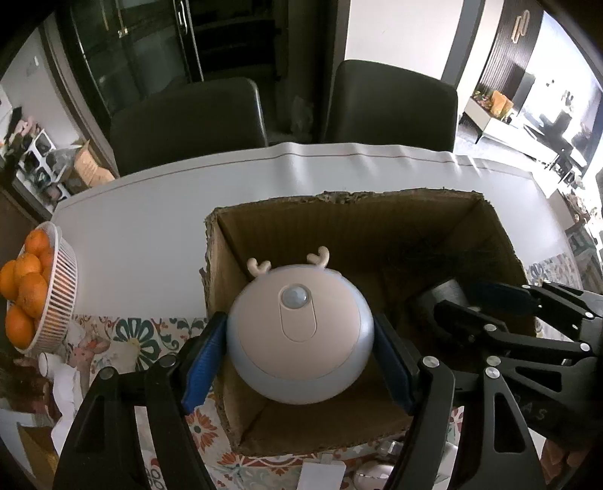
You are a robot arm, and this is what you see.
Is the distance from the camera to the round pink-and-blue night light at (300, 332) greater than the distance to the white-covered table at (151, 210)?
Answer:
No
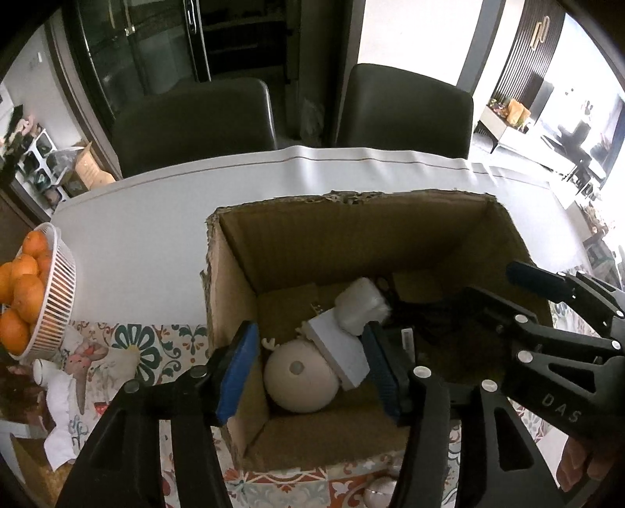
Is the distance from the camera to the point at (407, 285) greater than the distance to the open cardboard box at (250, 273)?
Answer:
Yes
